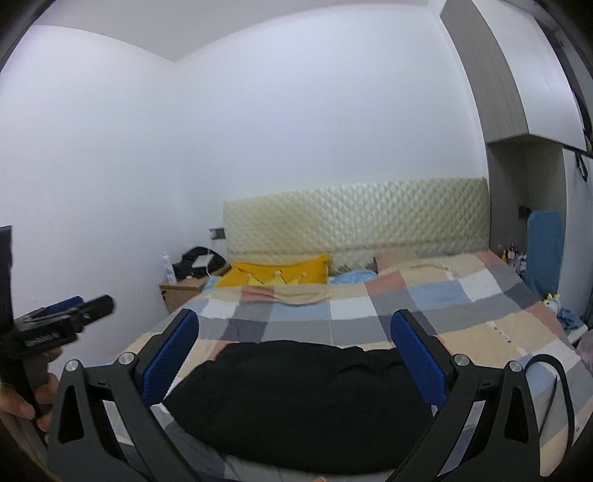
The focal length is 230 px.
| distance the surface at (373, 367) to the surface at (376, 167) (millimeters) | 1158 |
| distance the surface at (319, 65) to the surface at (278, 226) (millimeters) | 1145 |
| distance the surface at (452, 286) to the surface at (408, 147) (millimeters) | 853 |
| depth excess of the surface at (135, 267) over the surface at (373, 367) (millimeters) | 832 |
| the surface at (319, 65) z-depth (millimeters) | 1171 |
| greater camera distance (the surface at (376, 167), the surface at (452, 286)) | surface at (376, 167) |
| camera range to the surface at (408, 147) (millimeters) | 1175 |
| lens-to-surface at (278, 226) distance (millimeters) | 1416 |
